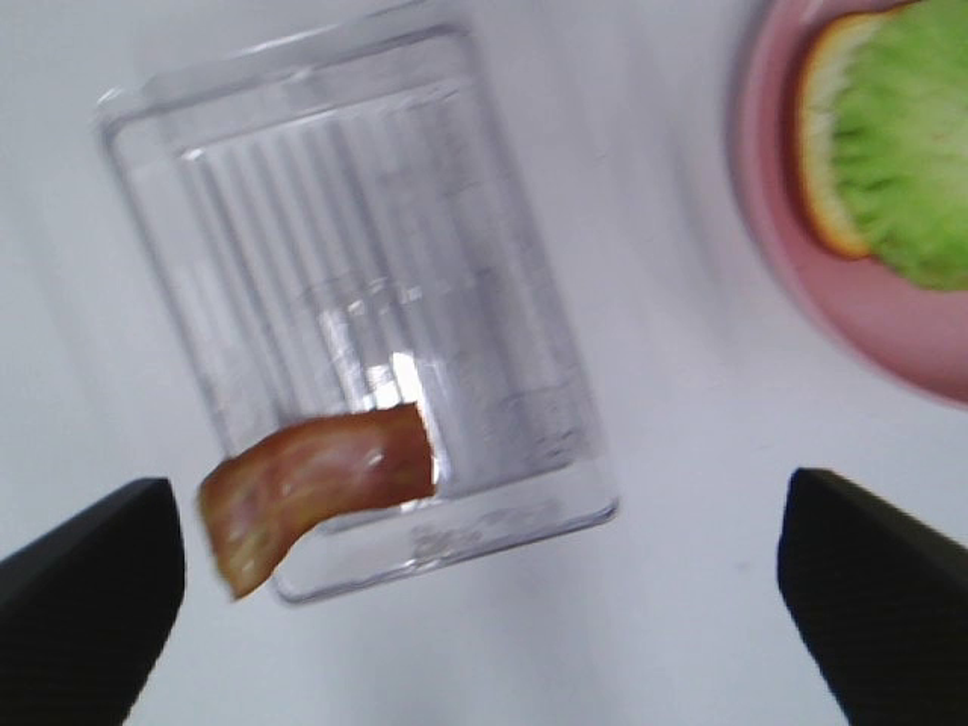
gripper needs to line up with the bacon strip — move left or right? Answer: Left
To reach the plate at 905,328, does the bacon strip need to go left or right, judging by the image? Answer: Right
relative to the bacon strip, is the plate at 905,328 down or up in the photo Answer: Up
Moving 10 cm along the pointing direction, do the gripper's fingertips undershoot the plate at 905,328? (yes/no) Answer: Yes
